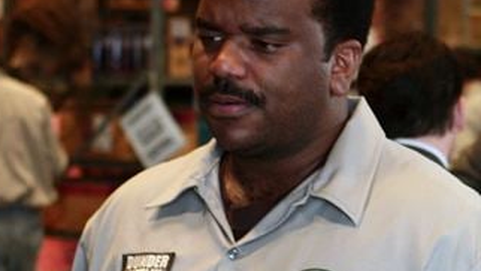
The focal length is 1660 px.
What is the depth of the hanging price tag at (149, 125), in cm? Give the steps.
Edge pixels: (137, 101), (172, 158)
Real size ≈ 27.9 cm
Apparent size = √((172 − 137)² + (158 − 101)²) = 67 px
Depth = focal length × real size / apparent size = 1660 × 27.9 / 67 = 691.3 cm
